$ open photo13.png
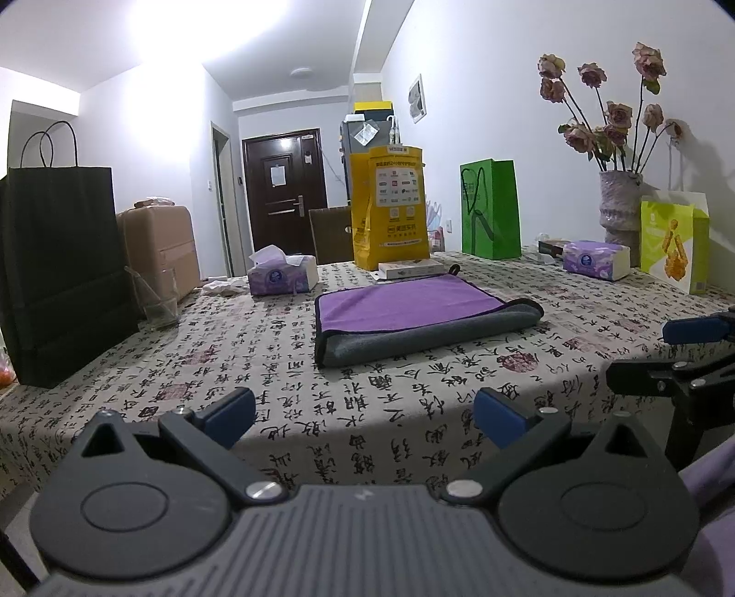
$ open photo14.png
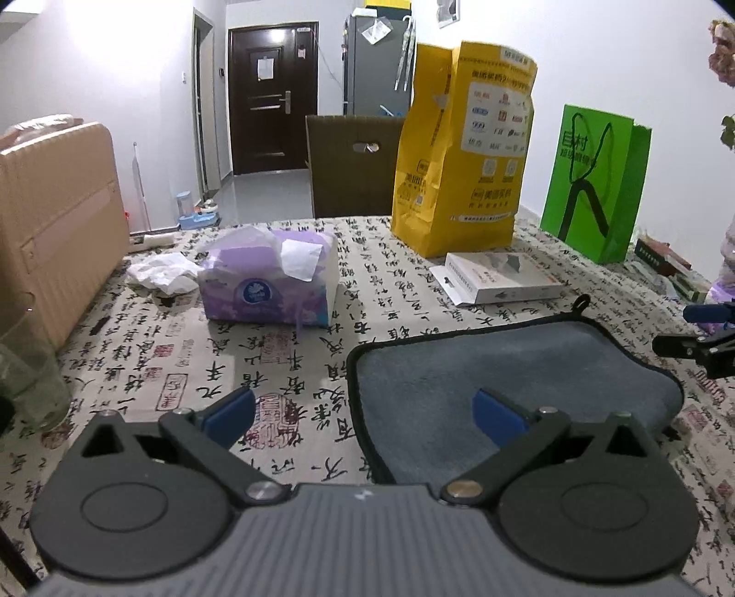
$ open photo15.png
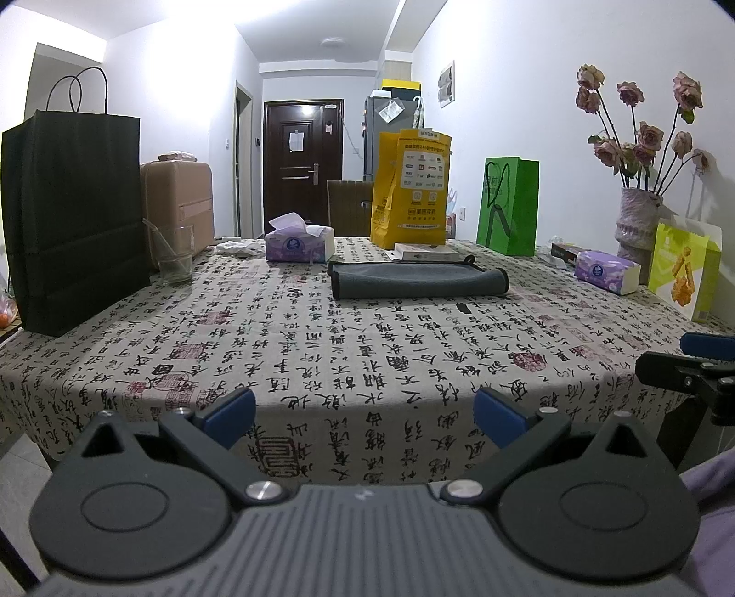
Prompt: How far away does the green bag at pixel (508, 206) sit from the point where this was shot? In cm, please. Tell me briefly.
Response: Maybe 83.6 centimeters.

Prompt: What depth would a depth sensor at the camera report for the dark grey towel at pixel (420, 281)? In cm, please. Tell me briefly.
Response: Around 52.1 centimeters.

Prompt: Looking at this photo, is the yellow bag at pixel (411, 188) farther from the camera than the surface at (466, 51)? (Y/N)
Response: N

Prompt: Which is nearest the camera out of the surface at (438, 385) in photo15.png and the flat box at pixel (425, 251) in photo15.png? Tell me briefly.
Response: Should be the surface at (438, 385) in photo15.png.

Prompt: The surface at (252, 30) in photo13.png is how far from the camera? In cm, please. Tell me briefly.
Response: Looks like 230.4 centimeters.

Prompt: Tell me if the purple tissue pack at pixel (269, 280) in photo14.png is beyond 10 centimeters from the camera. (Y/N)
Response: Y

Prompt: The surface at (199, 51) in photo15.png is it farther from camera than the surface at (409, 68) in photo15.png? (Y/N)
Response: N

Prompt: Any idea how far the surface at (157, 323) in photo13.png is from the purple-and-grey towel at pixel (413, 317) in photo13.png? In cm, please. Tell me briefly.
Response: Looks like 46.3 centimeters.

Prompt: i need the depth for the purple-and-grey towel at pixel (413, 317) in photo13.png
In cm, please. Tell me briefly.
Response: Roughly 48.5 centimeters.

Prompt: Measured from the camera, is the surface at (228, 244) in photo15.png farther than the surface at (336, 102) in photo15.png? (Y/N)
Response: N

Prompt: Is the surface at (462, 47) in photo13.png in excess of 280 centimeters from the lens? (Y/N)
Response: N

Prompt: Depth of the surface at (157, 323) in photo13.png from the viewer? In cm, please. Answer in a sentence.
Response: I'd say 55.7 centimeters.

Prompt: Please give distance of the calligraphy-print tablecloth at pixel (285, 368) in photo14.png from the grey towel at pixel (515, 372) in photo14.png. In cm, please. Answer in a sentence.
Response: They're about 19.8 centimeters apart.

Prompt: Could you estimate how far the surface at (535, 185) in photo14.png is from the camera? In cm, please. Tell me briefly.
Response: Roughly 125.2 centimeters from the viewpoint.

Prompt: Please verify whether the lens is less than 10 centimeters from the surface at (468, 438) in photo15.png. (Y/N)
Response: N

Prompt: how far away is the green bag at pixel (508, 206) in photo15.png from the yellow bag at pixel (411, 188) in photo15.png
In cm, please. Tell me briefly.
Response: 27.5 centimeters or so.

